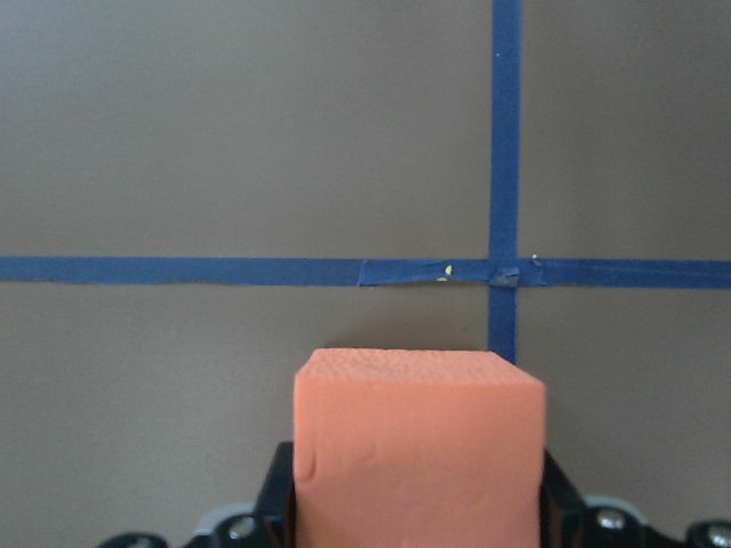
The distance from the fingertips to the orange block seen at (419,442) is 4 cm.
